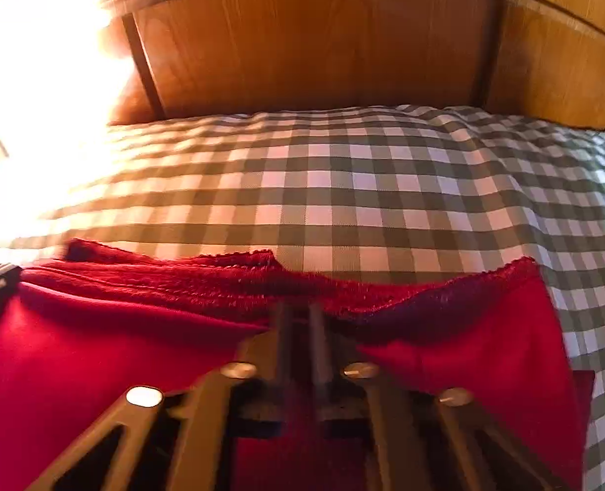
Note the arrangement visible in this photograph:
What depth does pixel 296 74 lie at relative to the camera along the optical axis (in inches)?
11.73

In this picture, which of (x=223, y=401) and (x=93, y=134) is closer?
(x=223, y=401)

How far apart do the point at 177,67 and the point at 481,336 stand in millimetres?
374

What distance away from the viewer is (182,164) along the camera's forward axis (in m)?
0.229

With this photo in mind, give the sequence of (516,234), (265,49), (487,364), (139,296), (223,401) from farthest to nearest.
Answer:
(265,49), (516,234), (139,296), (487,364), (223,401)

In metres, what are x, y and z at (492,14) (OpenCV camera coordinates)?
(0.210, -0.250, 0.210)

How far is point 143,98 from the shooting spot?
1.037 ft

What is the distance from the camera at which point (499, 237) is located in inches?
6.62

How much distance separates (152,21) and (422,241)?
347 mm

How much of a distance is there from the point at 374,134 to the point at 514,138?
0.146 metres

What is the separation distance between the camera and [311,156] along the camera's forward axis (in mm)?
220

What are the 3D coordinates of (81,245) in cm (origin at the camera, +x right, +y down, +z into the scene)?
(-15.3, 0.1, 17.2)

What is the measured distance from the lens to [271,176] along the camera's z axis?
0.692 feet

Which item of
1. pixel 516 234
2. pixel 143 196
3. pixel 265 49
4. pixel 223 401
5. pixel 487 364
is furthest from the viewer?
pixel 265 49

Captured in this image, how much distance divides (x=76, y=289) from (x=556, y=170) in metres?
0.381

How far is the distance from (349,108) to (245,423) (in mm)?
318

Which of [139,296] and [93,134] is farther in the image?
[93,134]

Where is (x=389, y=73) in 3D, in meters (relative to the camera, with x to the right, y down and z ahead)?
(0.097, -0.189, 0.289)

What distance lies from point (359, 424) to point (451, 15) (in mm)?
356

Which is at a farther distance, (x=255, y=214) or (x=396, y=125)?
(x=396, y=125)

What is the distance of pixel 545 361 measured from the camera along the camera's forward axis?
0.094 metres

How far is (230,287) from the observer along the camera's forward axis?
0.139m

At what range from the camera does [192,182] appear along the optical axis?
21.3 centimetres
